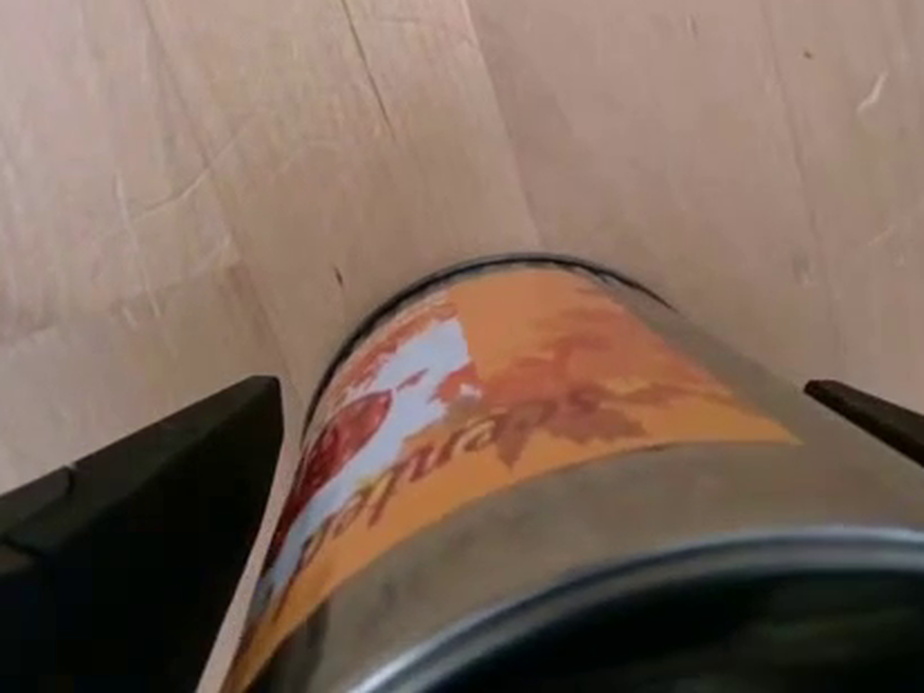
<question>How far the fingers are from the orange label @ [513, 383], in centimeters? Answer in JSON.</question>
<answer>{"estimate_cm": 3.5}</answer>
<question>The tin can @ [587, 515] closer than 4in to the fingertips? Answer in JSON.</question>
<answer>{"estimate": true}</answer>
